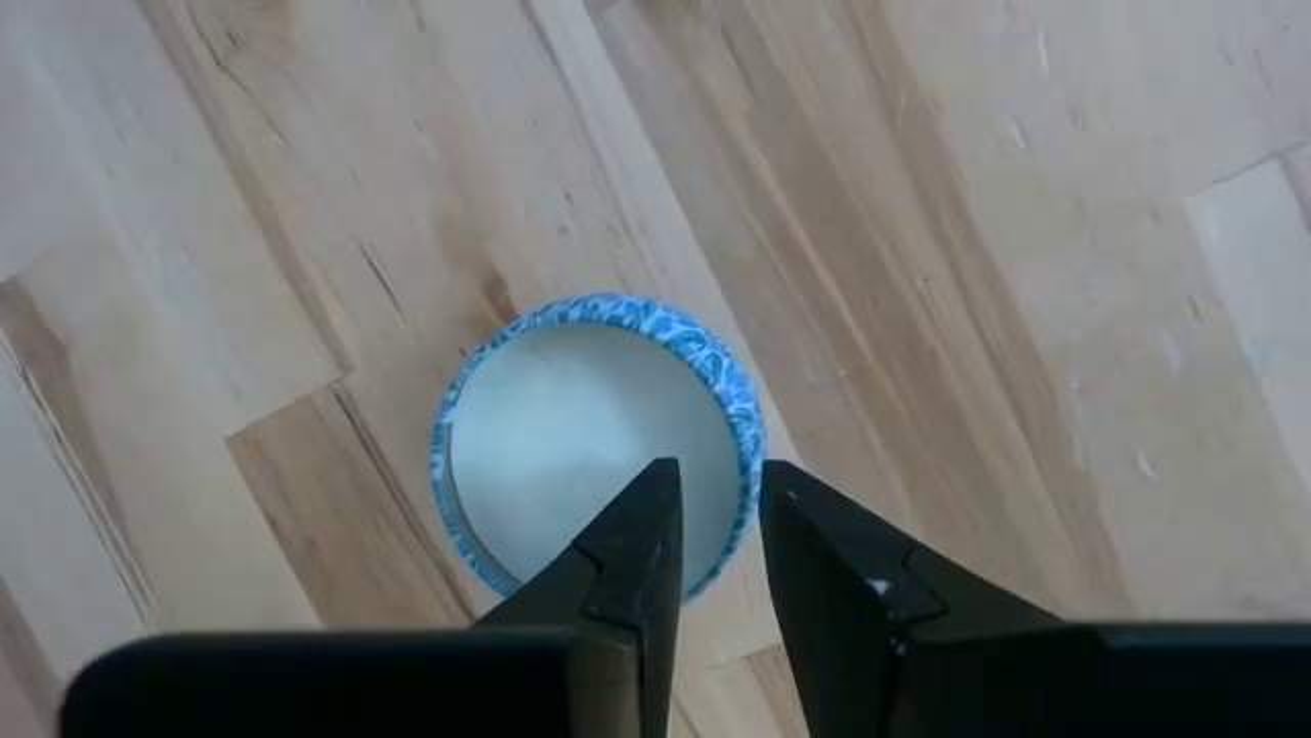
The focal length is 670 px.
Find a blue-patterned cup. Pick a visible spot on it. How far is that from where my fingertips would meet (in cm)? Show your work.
Where the fingertips would meet: pixel (733, 483), depth ≈ 10.9 cm
Blue-patterned cup: pixel (603, 388), depth ≈ 11.6 cm
Forward = object depth - fingertip depth = 11.6 - 10.9 = 0.7 cm
Right of the fingertips ≈ -2.2 cm
Down from the fingertips ≈ -1.5 cm
Total distance = √(forward² + right² + down²) = √(0.7² + (-2.2)² + (-1.5)²) = 2.8 cm
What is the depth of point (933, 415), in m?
0.141
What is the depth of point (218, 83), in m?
0.158
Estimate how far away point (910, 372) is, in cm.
14.0
